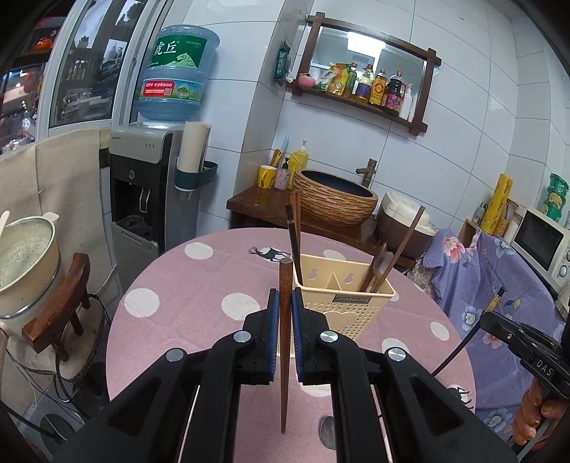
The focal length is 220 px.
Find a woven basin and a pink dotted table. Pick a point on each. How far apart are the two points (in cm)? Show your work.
Woven basin: at (335, 199), depth ≈ 76.9 cm
Pink dotted table: at (199, 295), depth ≈ 37.7 cm
Difference in the image plane ≈ 42.3 cm
Depth difference = 76.9 − 37.7 = 39.2 cm
Total distance = √(difference in the image plane² + depth difference²) = √(42.3² + 39.2²) = 57.7 cm
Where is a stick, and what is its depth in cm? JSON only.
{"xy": [401, 247], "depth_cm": 28.1}
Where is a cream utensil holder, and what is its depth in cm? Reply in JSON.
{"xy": [344, 302], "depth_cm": 25.4}
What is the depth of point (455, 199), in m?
1.019
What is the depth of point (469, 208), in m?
1.004
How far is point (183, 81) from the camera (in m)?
0.534
